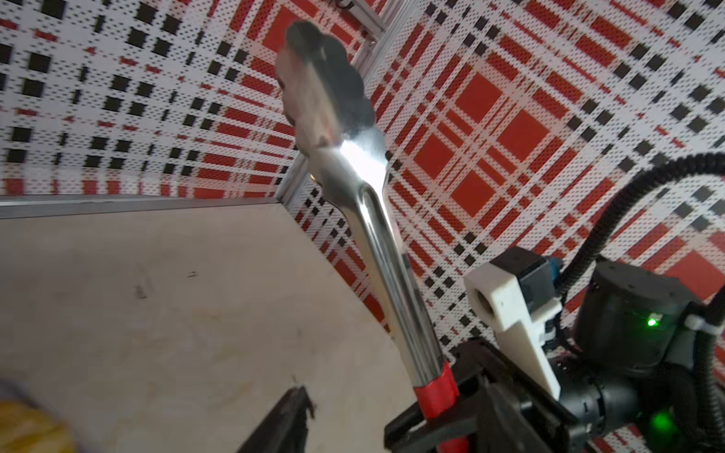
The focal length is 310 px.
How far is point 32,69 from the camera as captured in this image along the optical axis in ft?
1.330

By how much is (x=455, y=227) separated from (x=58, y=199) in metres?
0.666

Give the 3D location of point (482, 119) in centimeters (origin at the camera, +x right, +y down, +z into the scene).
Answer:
(24.6, -20.3, 61.5)

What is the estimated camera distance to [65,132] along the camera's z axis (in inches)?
18.74

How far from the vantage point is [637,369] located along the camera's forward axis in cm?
19.5

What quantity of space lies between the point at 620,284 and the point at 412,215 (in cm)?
52.4

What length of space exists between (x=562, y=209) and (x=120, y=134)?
2.488 feet

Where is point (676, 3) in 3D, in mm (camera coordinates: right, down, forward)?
(498, -331, 449)

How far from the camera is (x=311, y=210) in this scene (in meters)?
0.853

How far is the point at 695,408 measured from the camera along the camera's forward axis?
0.617 ft

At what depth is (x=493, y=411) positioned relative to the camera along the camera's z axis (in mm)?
78

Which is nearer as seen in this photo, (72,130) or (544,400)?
(544,400)

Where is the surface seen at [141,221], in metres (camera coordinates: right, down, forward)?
(-0.352, -0.008, 0.542)

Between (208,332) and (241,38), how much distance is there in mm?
427

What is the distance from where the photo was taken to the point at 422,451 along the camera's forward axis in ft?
0.609

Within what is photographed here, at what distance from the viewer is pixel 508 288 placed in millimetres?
175

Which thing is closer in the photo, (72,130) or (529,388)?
(529,388)

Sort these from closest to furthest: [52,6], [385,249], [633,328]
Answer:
1. [385,249]
2. [633,328]
3. [52,6]

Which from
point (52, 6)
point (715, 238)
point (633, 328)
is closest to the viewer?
point (633, 328)

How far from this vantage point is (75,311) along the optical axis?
398 millimetres

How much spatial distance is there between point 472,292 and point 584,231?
19.11 inches

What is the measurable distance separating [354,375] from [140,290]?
0.350m
